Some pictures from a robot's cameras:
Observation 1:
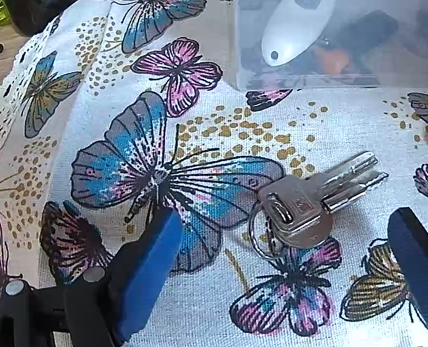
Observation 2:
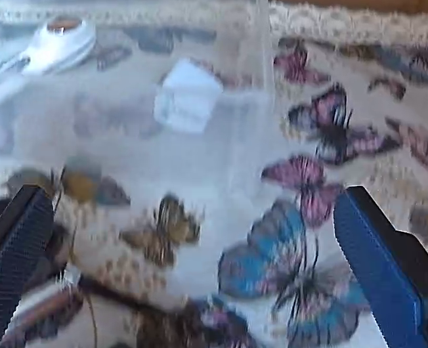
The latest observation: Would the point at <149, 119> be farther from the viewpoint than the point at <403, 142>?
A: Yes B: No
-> B: No
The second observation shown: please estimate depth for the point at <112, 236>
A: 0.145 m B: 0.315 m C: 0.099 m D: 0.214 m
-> D: 0.214 m
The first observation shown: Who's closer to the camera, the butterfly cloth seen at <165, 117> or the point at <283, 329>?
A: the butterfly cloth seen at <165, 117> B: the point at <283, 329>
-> B: the point at <283, 329>
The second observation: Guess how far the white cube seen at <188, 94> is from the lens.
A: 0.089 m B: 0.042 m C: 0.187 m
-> C: 0.187 m
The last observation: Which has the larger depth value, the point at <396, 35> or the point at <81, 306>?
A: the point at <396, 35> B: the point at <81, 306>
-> A: the point at <396, 35>
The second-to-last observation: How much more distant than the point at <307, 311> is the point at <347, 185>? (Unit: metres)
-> 0.023 m.
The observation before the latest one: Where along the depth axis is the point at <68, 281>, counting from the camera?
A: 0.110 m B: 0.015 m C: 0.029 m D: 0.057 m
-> A: 0.110 m
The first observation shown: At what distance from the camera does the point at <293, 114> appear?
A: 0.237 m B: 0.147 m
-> B: 0.147 m
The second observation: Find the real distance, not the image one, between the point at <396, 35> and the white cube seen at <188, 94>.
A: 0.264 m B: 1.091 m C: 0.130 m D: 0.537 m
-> A: 0.264 m
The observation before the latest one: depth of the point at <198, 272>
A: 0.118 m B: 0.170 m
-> A: 0.118 m
